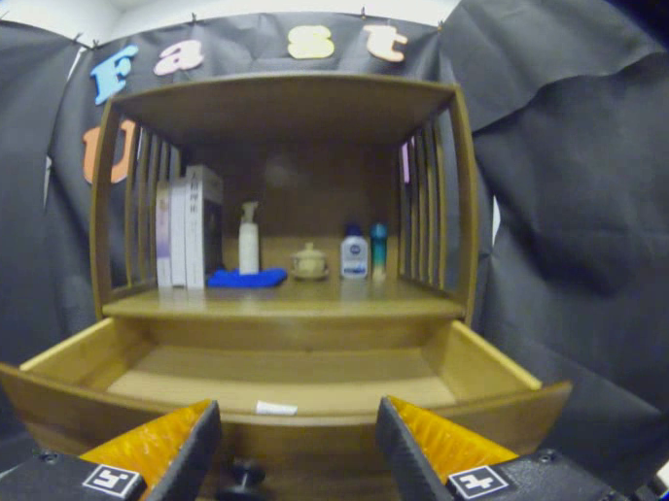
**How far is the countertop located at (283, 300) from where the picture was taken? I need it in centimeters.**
46.3cm

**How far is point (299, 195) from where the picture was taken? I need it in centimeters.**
71.0cm

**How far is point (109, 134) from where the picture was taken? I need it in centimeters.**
36.1cm

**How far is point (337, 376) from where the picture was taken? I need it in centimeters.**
42.1cm

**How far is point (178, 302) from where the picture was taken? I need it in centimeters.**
42.5cm

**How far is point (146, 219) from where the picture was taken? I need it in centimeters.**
52.2cm

